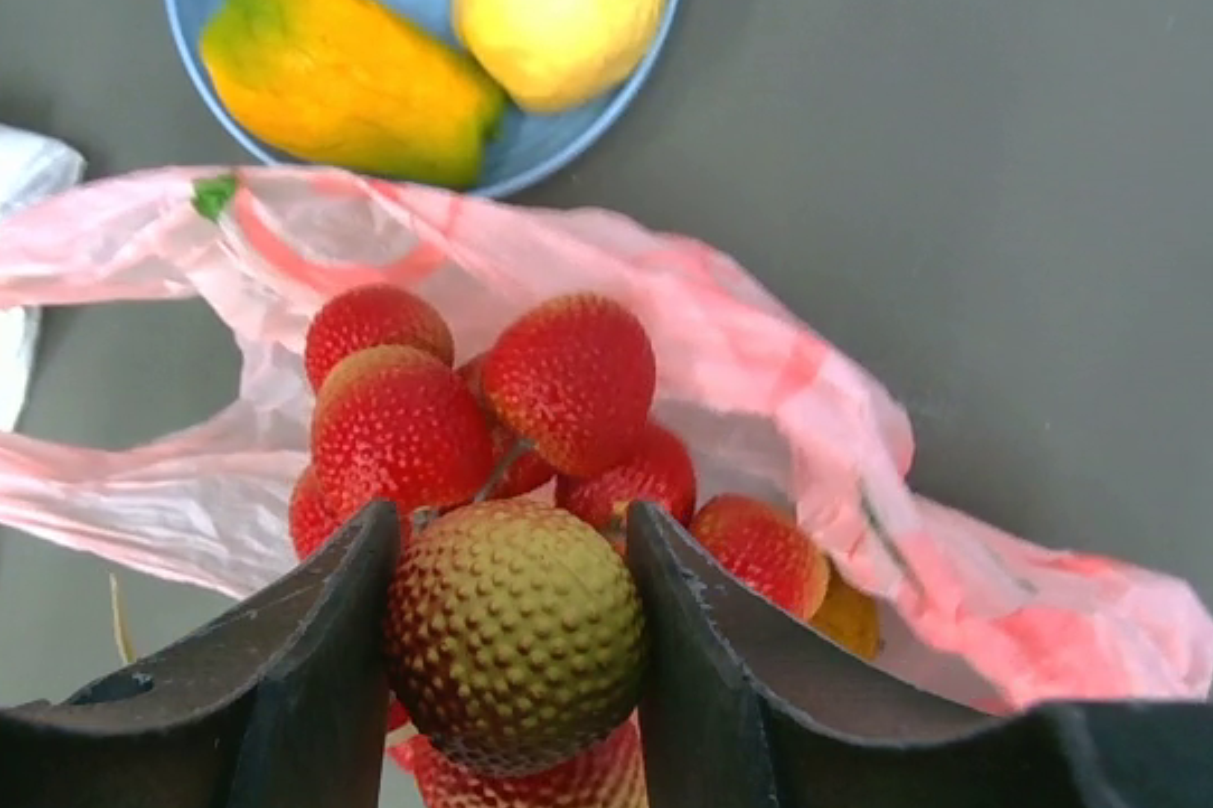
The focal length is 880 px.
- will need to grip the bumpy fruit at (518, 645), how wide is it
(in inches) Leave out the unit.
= 1.4
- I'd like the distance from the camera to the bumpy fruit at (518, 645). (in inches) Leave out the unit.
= 4.3
